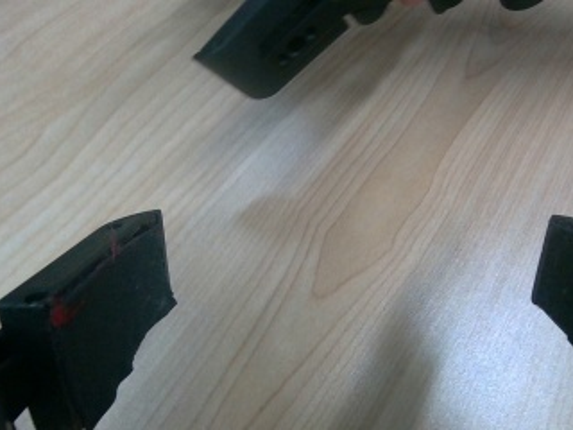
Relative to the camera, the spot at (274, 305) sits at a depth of 5 inches.
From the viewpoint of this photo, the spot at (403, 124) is 7 inches away.
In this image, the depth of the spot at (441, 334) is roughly 5 inches.
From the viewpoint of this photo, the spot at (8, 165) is 6 inches away.
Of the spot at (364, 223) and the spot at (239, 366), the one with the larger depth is the spot at (364, 223).
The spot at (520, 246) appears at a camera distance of 5 inches.
